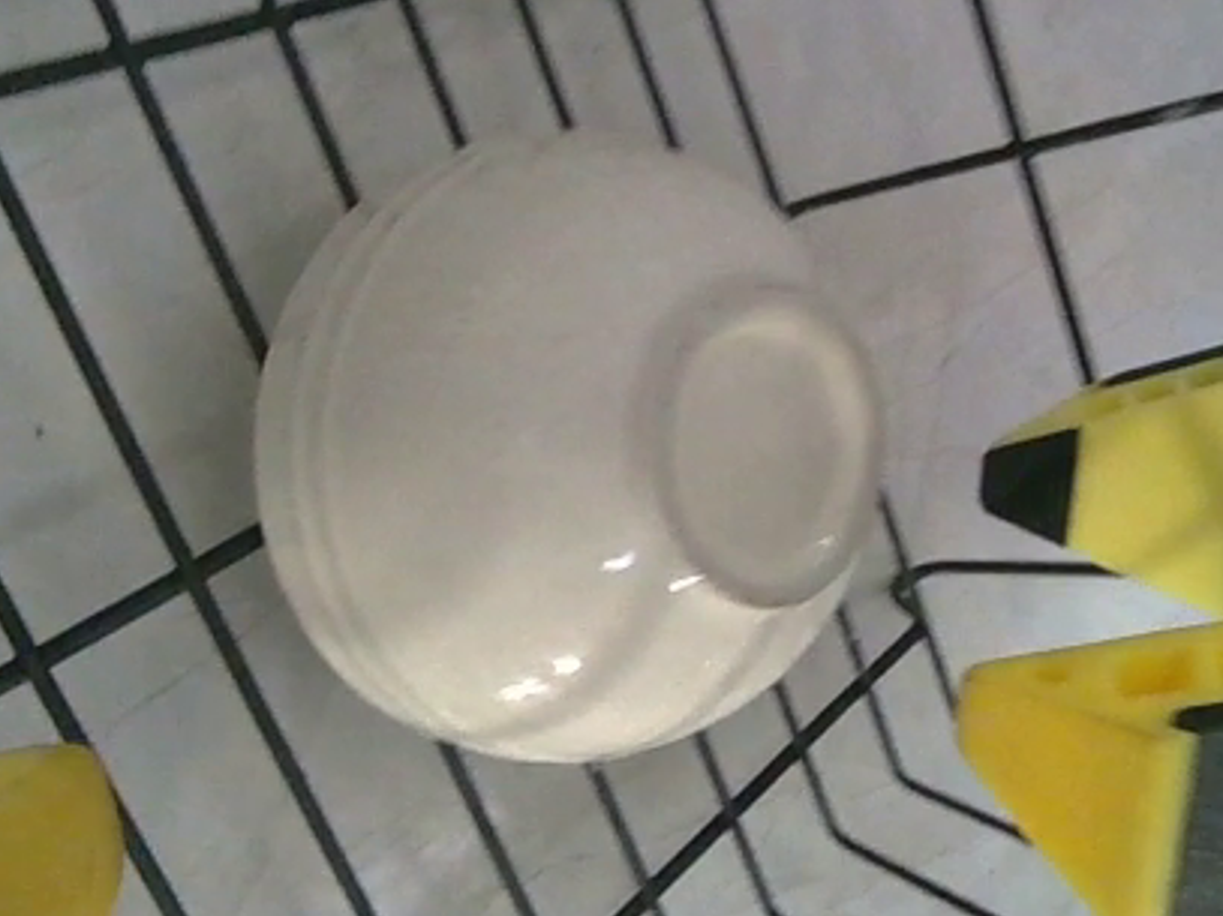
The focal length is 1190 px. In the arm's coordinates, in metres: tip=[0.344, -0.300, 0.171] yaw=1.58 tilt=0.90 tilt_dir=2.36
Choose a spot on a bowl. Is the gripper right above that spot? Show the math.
Bowl: at (569, 433)
Spot straight below the gripper: (123, 655)
Gap right in the image ≈ 0.029 m
Gap up in the image ≈ 0.034 m
Image right, in the arm's axes = (cos(yaw), sin(yaw)) = (cos(1.58), sin(1.58)) = (-0.009, 1.000)
Image up, in the arm's axes = (-sin(yaw), cos(yaw)) = (-1.000, -0.009)
Move = gap right × image right + gap up × image up = 0.029 × (-0.009, 1.000) + 0.034 × (-1.000, -0.009) = (-0.034, 0.029) m
Target = tip + move = (0.344, -0.300) + (-0.034, 0.029) = (0.310, -0.271) m
Length of the move = √((-0.034)² + 0.029²) = 0.045 m
Lined up (within 0.02 m)? 0.045 ≥ 0.02, so no
